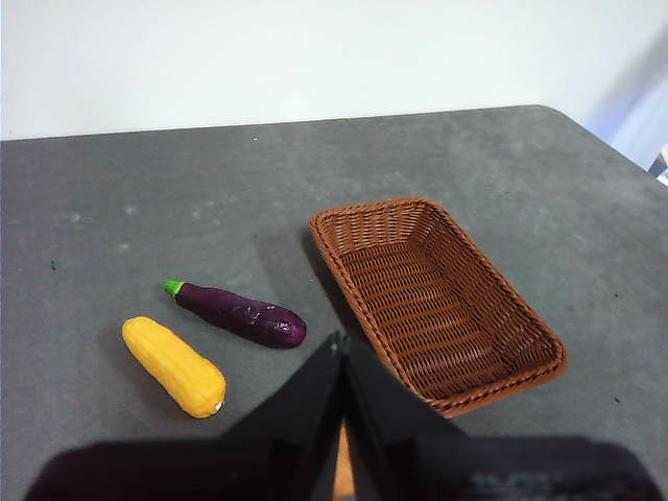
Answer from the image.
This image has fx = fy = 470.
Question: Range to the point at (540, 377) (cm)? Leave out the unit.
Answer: 46.4

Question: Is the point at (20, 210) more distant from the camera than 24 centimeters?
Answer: yes

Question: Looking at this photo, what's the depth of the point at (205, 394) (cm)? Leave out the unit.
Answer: 41.8

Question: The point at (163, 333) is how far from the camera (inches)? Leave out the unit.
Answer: 18.0

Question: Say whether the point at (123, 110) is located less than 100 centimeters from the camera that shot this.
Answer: yes

